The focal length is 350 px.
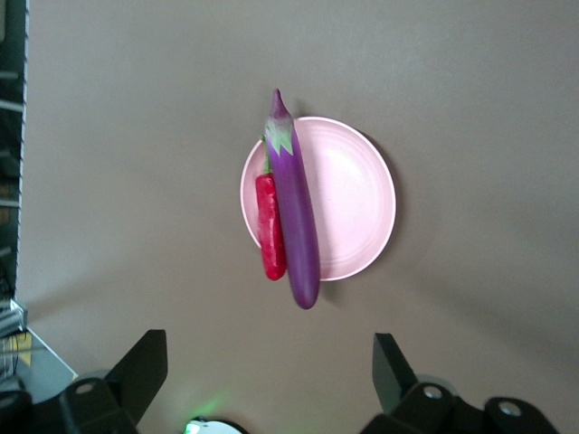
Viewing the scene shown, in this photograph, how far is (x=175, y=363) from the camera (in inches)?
25.13

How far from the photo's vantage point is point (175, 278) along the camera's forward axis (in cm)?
58.5

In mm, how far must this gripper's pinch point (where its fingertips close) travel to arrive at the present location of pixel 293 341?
363

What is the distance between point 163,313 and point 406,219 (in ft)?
1.49

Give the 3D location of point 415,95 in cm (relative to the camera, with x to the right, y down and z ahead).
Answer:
(12.8, -13.1, 36.3)

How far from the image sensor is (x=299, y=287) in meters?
0.41

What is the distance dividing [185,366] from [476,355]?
18.71 inches

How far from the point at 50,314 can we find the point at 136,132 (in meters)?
0.53

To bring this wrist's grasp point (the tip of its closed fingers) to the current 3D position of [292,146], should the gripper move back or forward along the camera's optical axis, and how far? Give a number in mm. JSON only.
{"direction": "forward", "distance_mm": 215}

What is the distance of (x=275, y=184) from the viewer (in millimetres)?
404

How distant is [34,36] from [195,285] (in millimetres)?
506

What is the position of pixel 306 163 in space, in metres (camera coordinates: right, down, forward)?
(0.017, -0.071, 0.430)

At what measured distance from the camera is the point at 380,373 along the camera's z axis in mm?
136

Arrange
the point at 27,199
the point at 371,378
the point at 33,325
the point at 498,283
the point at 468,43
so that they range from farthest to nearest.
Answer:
1. the point at 33,325
2. the point at 27,199
3. the point at 371,378
4. the point at 498,283
5. the point at 468,43

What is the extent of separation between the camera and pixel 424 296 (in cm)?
40.9

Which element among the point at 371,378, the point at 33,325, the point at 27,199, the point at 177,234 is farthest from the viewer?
the point at 33,325

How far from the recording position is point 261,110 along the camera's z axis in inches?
17.47

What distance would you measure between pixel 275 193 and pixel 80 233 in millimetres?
464

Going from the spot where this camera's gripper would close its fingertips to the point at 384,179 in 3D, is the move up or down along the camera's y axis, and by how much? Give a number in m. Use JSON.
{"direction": "up", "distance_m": 0.107}

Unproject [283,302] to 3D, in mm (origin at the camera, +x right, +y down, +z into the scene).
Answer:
(-12, 116, 501)

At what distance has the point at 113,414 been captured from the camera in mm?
86

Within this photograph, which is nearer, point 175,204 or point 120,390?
point 120,390

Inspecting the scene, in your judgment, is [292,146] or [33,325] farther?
[33,325]

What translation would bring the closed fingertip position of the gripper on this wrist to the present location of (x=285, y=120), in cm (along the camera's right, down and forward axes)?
(0.3, -17.0, 21.1)

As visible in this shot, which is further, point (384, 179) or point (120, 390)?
point (384, 179)

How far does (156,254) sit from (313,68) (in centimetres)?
39.3

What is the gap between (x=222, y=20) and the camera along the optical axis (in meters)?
0.44
